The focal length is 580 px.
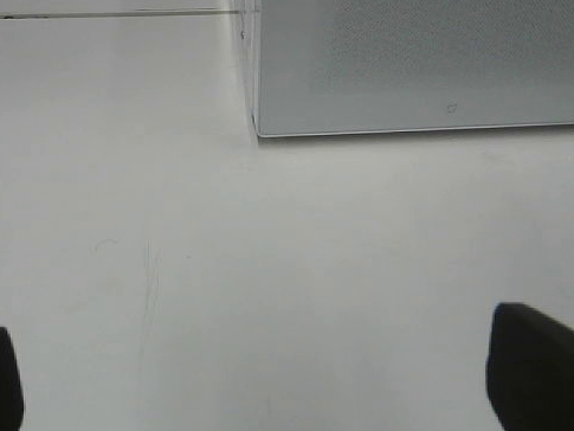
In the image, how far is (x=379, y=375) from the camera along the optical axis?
0.405 metres

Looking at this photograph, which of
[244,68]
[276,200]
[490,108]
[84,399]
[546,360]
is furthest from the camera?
[244,68]

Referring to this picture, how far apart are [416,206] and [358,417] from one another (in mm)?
201

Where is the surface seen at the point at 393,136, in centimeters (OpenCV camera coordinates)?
(10.3, -7.6, 57.4)

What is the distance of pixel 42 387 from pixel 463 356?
28.9 cm

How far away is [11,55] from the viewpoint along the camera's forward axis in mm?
632

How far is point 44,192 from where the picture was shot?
0.500 meters

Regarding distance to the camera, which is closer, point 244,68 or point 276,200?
point 276,200

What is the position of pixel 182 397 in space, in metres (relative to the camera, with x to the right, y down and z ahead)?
(-0.069, 0.120, 0.385)

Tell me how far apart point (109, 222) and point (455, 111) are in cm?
32.8

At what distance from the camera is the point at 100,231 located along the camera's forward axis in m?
0.474

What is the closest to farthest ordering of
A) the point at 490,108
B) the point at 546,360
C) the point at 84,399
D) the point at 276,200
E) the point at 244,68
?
1. the point at 546,360
2. the point at 84,399
3. the point at 276,200
4. the point at 490,108
5. the point at 244,68

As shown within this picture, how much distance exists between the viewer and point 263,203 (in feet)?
1.662

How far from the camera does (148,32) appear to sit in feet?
2.216

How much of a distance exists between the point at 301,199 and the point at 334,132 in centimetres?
8.1

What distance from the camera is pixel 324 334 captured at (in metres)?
0.424

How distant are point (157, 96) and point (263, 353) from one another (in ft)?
1.021

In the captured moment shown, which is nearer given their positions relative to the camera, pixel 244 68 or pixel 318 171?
pixel 318 171

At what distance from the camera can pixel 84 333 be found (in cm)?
41.2

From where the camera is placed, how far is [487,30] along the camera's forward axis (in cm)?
48.9

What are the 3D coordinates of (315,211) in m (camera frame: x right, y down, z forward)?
(0.024, -0.004, 0.504)

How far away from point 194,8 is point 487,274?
0.472 m
